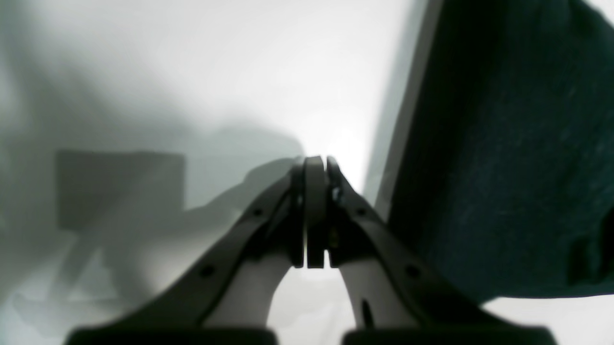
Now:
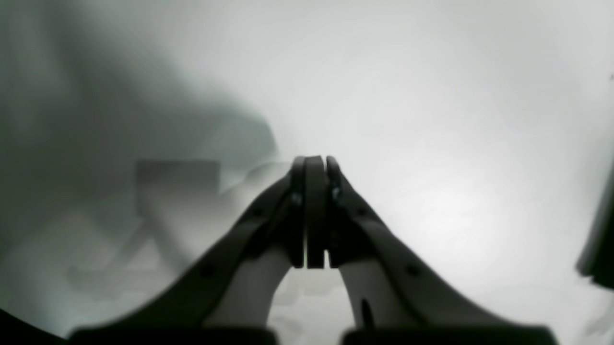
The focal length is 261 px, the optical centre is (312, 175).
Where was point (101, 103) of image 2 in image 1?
out of view
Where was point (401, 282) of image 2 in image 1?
on the gripper
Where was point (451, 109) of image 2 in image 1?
[299, 90]
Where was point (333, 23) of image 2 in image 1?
out of view
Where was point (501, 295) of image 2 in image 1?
hidden
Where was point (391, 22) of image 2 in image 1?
out of view
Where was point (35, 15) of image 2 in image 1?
out of view
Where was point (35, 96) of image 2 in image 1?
out of view
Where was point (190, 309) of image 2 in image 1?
on the gripper
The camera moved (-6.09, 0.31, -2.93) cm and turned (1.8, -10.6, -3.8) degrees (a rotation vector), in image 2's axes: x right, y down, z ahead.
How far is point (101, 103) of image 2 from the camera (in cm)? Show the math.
In image 1: out of view, so can't triangulate
Depth ≈ 15.1 cm
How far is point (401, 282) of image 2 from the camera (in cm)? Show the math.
In image 1: it moves with the camera, so can't triangulate
Depth ≈ 5.9 cm
